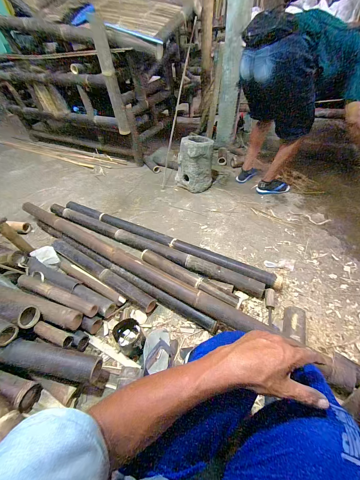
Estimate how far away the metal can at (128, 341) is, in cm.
77.6
